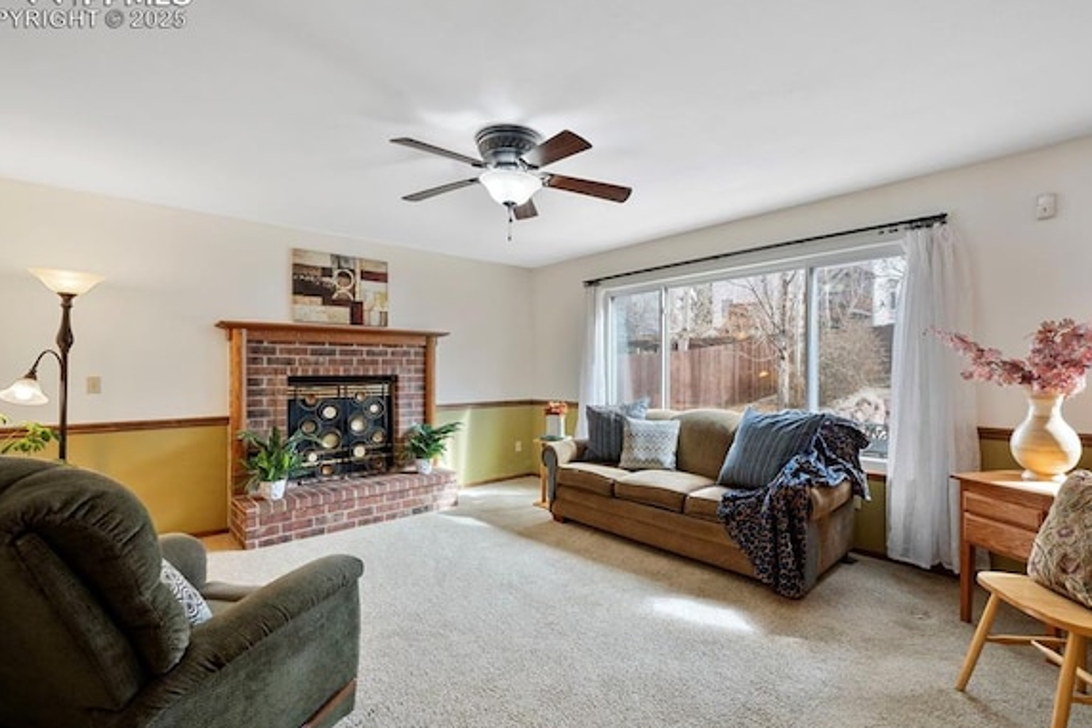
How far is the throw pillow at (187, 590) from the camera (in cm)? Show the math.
Opposite edges: (163, 558), (205, 622)
Real size ≈ 21.2 cm
Size in the image = √((205 - 163)² + (622 - 558)²) = 77 px
Focal length ≈ 510 px
Depth = focal length × real size / size in the image = 510 × 21.2 / 77 = 140.4 cm
